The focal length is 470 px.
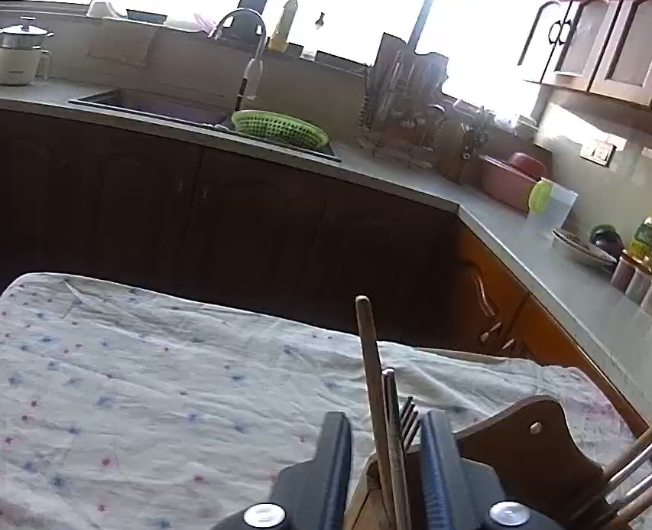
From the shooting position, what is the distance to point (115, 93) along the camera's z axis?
4.773ft

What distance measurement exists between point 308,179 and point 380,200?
0.199m

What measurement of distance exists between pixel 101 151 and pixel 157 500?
107.9cm

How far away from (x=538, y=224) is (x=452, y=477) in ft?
4.551

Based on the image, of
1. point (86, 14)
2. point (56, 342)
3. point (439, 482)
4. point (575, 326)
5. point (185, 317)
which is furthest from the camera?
point (86, 14)

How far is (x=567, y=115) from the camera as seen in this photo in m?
1.628

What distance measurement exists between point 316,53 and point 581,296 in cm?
126.2

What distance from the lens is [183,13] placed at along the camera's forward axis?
62.38 inches

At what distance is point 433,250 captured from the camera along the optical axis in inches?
51.59

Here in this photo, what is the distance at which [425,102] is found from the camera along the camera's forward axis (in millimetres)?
1594

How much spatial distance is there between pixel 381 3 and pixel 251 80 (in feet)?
1.885

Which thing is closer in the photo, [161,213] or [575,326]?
[575,326]

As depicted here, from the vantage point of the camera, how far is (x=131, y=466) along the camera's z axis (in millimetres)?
307

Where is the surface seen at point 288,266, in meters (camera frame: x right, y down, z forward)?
(-0.102, 0.004, 1.293)

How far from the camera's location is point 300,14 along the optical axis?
1.585 meters

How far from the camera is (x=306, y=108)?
1.630 m

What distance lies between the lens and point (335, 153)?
1.383 metres

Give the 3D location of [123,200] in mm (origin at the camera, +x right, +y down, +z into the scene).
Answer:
(-548, -179, 1189)

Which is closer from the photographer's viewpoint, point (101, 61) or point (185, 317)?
point (185, 317)

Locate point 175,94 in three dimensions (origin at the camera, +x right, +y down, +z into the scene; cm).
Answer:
(-55.7, -62.2, 159.2)

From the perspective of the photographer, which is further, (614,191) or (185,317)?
(614,191)

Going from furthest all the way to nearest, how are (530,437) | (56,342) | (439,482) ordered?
(56,342), (530,437), (439,482)

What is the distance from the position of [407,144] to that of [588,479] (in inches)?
59.86
